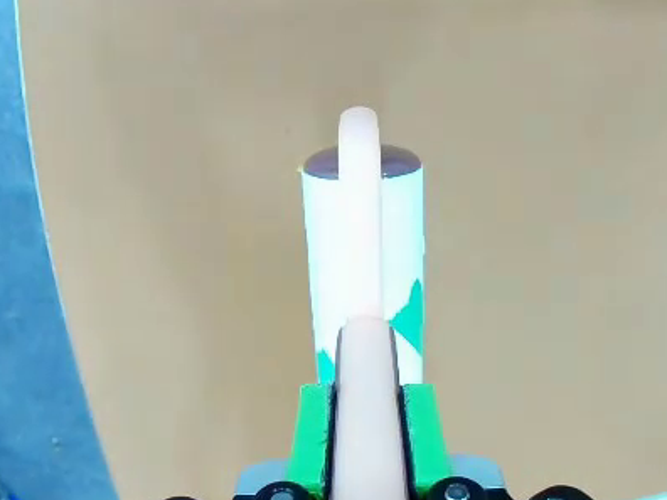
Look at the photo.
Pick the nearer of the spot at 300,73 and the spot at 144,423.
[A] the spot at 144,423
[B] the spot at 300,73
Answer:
B
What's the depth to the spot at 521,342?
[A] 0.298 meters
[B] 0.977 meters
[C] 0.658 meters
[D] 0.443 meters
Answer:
D
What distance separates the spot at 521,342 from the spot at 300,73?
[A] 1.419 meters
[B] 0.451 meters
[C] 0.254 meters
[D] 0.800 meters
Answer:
C
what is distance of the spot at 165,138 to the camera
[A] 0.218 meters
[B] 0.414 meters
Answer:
B
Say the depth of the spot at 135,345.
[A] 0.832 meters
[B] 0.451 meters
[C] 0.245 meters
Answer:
B
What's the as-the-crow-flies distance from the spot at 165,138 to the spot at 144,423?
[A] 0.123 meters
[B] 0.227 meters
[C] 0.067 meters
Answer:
B
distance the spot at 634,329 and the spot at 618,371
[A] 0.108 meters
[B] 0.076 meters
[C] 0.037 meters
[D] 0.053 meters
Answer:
C
